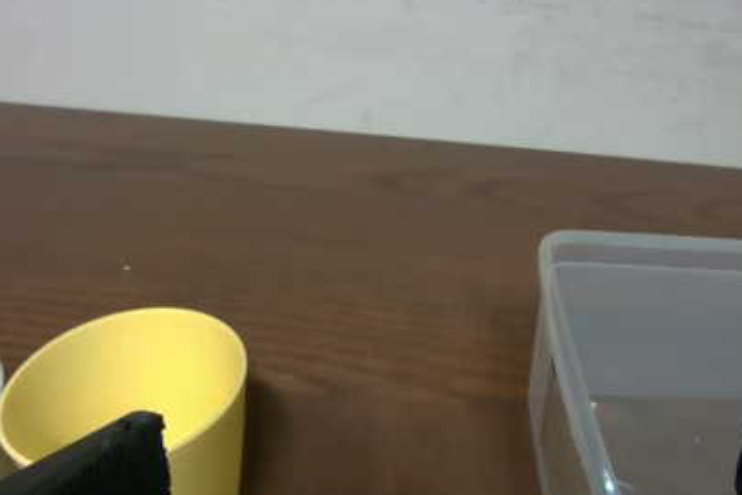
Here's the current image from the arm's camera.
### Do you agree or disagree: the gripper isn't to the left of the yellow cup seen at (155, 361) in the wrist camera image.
agree

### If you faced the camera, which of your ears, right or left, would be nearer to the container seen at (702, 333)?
left

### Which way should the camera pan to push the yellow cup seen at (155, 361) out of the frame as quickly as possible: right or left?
right

